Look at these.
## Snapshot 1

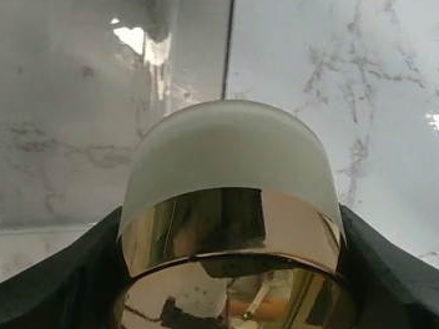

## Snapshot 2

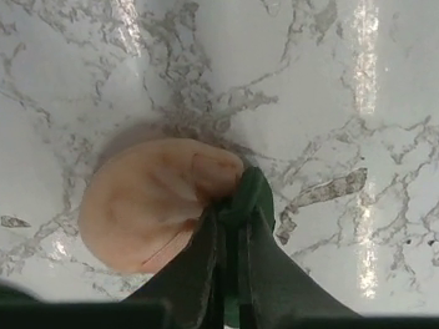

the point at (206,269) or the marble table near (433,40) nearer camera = point at (206,269)
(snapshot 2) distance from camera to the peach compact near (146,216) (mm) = 151
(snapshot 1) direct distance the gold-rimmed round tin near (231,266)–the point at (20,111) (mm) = 158
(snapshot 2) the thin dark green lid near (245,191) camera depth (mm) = 145
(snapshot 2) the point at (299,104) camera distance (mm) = 141
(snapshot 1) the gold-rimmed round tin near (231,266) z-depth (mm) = 92
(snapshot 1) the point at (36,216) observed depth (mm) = 228
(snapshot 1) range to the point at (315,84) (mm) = 266
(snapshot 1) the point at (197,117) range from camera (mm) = 120
